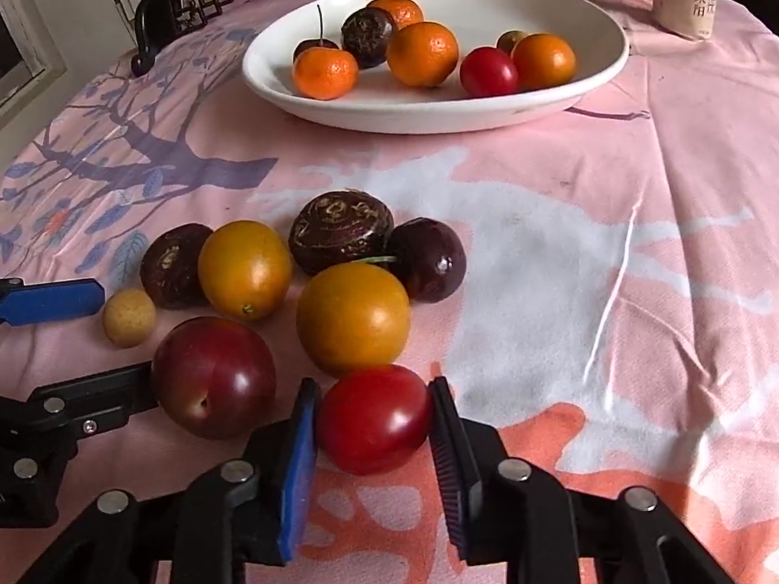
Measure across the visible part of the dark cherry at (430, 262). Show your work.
Physical size ≈ 3.0 cm
Edge pixels: (402, 224), (454, 293)
Apparent size = sqrt((454 - 402)^2 + (293 - 224)^2) = 86 px
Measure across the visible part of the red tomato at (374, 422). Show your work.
Physical size ≈ 2.8 cm
Edge pixels: (363, 368), (384, 472)
Apparent size = sqrt((384 - 363)^2 + (472 - 368)^2) = 106 px
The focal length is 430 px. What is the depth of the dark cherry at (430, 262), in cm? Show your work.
Distance from the camera = focal length * physical size / apparent size = 430 * 3.0 / 86 = 15.0 cm
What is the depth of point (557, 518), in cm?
6.1
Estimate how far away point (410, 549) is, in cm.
10.4
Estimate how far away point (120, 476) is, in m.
0.128
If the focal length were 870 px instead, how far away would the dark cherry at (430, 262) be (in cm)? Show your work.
Distance from the camera = focal length * physical size / apparent size = 870 * 3.0 / 86 = 30.3 cm
